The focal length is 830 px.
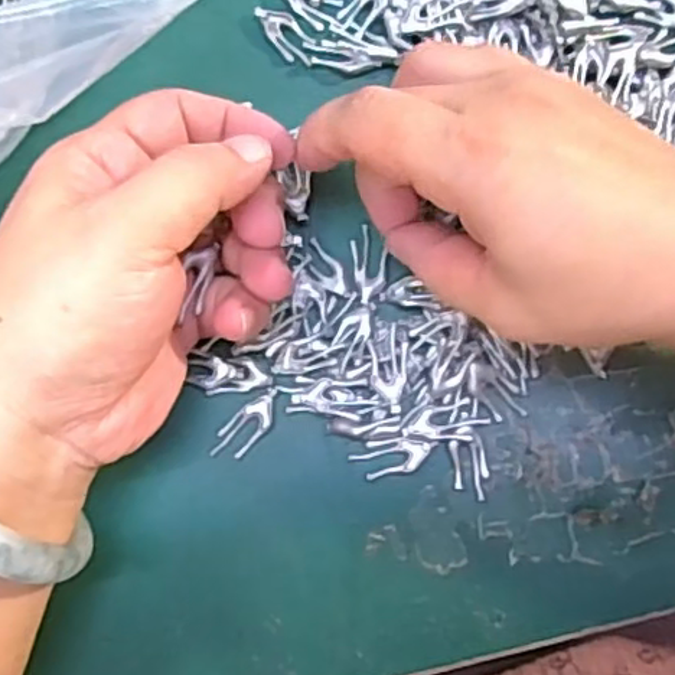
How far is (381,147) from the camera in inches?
8.54

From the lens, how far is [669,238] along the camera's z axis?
0.667 feet

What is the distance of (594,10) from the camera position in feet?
0.959

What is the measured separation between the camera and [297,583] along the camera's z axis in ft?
0.889

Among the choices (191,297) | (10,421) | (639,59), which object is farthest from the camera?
(639,59)

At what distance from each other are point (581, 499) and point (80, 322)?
171mm

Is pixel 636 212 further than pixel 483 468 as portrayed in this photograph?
No

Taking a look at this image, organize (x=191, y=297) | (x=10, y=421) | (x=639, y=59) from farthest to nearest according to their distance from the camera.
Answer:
(x=639, y=59) > (x=191, y=297) > (x=10, y=421)

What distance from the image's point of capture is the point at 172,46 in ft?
0.960

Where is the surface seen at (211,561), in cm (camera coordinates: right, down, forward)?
(-4.0, 7.1, 27.2)

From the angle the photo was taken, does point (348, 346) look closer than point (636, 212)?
No

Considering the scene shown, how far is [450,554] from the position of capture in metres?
0.273

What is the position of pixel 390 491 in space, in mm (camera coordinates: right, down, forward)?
(17, 50, 274)

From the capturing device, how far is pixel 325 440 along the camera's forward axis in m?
0.276

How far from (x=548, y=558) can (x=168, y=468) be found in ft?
0.415

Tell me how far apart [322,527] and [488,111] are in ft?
0.465

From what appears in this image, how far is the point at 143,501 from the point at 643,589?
6.42 inches

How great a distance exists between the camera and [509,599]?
272 mm

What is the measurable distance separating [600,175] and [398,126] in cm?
5.3

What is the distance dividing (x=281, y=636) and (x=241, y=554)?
0.028 metres

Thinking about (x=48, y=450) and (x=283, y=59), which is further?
(x=283, y=59)

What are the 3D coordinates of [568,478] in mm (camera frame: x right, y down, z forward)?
(76, 46, 276)

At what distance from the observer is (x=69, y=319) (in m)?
0.195
